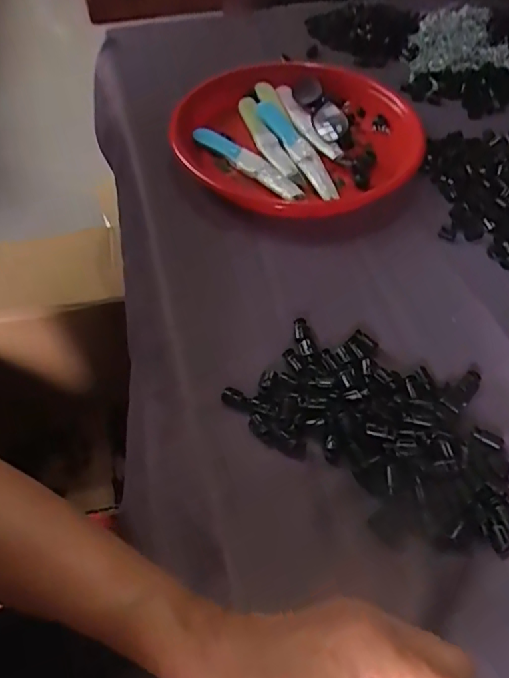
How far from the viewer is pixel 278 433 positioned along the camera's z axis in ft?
1.146

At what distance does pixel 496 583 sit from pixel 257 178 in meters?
0.392

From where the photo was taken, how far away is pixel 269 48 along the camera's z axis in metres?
1.042

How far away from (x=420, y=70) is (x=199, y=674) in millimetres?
684

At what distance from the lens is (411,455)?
13.20 inches

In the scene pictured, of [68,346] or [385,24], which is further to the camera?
[68,346]

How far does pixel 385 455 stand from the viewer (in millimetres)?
335

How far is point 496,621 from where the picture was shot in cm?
28.7

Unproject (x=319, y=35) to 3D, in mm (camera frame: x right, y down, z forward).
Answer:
(93, -433, 731)

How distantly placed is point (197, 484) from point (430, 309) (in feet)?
0.769

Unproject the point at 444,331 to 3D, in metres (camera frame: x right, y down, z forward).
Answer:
(0.152, -0.006, 0.410)

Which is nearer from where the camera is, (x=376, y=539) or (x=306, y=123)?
(x=376, y=539)

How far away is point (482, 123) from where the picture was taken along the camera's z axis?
588 mm

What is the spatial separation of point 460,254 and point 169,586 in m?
0.368

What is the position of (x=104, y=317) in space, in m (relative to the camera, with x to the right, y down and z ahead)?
(-0.223, -0.032, 0.765)

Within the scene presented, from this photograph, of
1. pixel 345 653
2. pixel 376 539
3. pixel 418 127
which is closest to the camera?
pixel 345 653

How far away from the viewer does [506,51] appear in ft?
2.082

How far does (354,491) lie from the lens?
0.325m

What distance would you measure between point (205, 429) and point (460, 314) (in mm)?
230

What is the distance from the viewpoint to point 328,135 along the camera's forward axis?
562 mm

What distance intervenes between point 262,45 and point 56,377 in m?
0.759

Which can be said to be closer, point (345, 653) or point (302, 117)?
point (345, 653)

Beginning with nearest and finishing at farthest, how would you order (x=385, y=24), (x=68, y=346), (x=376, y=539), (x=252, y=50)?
(x=376, y=539), (x=385, y=24), (x=68, y=346), (x=252, y=50)
